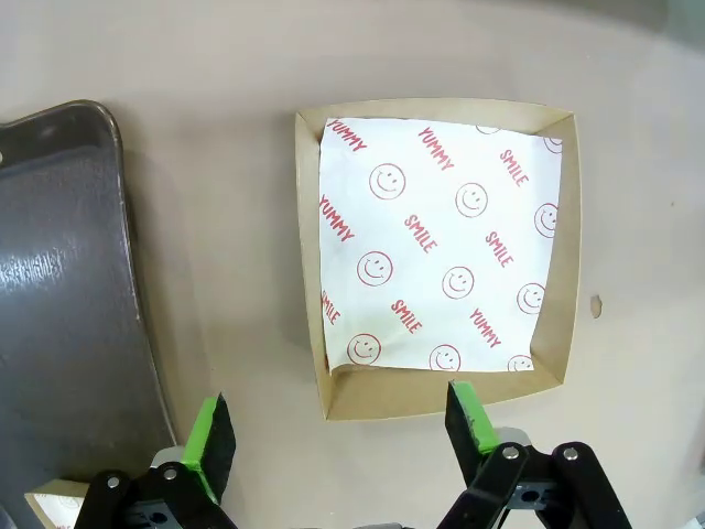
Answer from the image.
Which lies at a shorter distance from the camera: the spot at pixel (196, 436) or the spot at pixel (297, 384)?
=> The spot at pixel (196, 436) is in front.
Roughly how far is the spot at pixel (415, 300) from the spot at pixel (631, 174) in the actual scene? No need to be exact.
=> Somewhere around 165 mm.
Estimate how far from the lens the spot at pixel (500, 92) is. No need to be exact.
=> 189 mm or so.
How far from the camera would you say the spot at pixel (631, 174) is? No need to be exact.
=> Somewhere near 203 mm.
